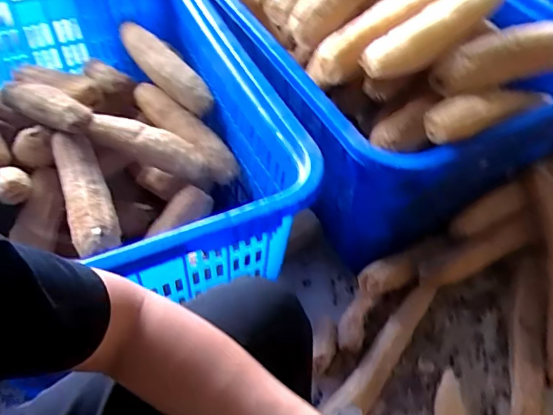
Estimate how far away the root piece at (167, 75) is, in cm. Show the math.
Edges: (120, 25), (209, 110)
True size ≈ 24.6 cm
Size in the image = √((209 - 120)² + (110 - 25)²) = 123 px
Focal length ≈ 500 px
Depth = focal length × true size / size in the image = 500 × 24.6 / 123 = 100.0 cm
